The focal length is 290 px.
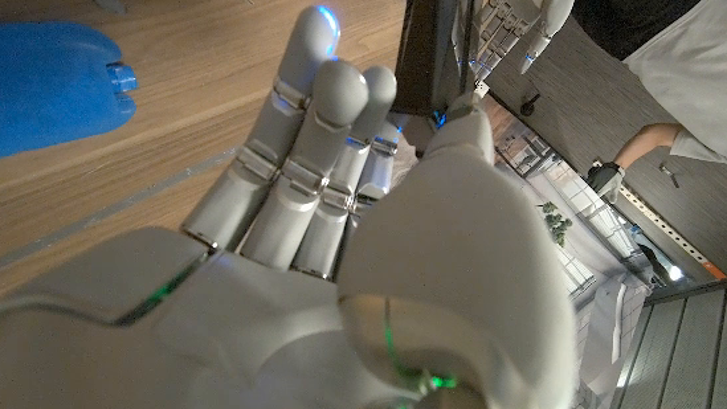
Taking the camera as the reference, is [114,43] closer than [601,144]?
Yes

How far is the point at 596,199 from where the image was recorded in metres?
1.047

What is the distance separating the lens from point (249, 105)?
0.384m

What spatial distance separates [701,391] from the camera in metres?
1.412

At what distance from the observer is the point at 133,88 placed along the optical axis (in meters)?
0.253

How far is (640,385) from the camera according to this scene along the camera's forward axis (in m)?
1.651

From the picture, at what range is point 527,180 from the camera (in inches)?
41.47

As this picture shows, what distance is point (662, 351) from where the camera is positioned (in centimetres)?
172.9

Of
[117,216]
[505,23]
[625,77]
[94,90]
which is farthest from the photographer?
[625,77]

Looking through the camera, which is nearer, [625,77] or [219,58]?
[219,58]

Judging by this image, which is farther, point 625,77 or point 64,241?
point 625,77

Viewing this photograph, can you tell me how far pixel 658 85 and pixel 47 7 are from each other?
1.533 meters

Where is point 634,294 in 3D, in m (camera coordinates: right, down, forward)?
(0.862, 0.264, 0.944)

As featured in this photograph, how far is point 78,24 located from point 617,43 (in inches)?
57.16

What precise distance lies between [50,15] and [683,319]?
2780 millimetres

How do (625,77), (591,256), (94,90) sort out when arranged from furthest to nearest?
(625,77), (591,256), (94,90)

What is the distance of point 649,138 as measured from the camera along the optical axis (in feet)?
4.034

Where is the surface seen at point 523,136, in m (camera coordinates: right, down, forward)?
(0.612, -0.239, 1.124)

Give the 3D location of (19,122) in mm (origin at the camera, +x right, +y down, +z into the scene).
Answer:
(-252, -56, 212)

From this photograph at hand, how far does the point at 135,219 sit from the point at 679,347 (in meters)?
2.533

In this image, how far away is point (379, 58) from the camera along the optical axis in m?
0.512

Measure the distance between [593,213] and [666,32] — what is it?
58.4cm

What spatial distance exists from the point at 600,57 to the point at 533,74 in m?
0.341
